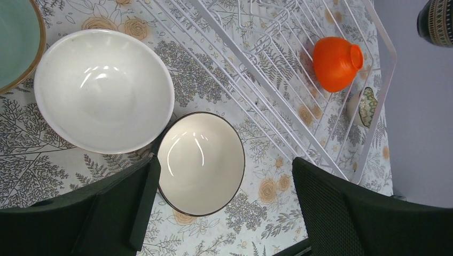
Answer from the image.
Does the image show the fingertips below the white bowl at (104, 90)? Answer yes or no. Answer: yes
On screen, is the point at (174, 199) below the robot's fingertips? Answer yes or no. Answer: yes
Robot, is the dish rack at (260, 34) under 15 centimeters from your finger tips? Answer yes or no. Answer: no
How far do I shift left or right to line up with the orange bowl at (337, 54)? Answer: right: 20 centimeters
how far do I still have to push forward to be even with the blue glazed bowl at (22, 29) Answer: ~11 centimeters
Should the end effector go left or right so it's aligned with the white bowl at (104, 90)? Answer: left
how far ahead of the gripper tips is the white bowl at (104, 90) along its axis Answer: ~11 centimeters
